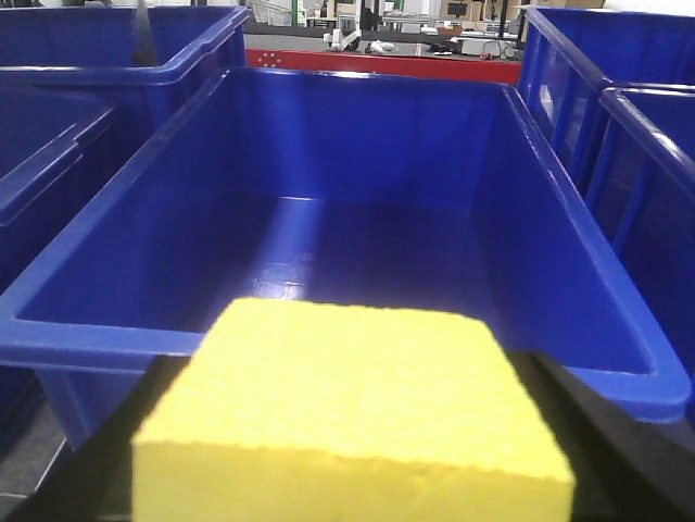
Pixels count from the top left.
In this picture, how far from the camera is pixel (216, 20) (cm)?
82.2cm
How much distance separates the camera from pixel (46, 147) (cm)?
48.1cm
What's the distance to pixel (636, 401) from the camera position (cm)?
24.4cm
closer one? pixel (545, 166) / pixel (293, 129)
pixel (545, 166)
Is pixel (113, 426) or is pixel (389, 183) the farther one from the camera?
pixel (389, 183)
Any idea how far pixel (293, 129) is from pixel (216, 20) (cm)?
28.0cm
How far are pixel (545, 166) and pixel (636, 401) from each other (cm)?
26.0cm
